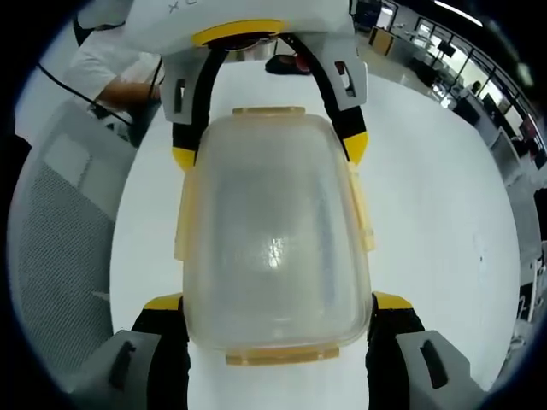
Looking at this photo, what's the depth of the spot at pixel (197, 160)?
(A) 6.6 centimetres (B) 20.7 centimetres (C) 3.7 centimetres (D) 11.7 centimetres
(D) 11.7 centimetres
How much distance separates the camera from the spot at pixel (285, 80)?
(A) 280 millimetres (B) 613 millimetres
(A) 280 millimetres
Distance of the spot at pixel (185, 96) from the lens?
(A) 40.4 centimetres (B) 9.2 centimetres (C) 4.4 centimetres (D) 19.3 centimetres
(B) 9.2 centimetres
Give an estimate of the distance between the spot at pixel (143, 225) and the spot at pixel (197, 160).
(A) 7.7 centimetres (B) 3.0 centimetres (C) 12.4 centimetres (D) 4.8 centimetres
(C) 12.4 centimetres
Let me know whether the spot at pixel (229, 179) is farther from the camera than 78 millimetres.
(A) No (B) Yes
(B) Yes
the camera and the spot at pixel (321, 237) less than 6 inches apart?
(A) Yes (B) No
(A) Yes
